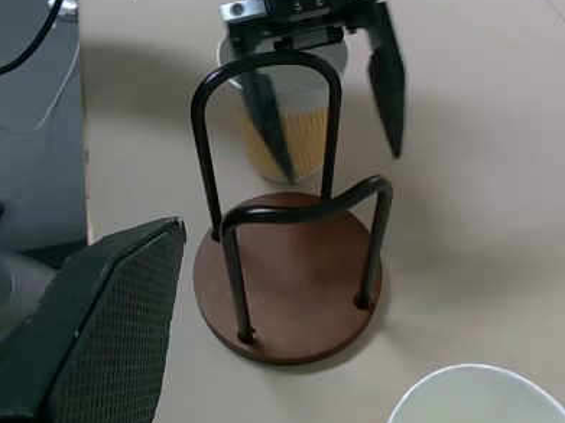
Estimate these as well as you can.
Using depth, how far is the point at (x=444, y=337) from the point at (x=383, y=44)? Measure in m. 0.16 meters
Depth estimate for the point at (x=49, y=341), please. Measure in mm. 67 millimeters
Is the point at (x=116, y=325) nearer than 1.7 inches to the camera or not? no
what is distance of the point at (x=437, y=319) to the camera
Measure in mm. 318 millimeters
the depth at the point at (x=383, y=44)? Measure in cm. 26 centimeters
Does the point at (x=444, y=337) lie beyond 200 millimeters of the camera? yes
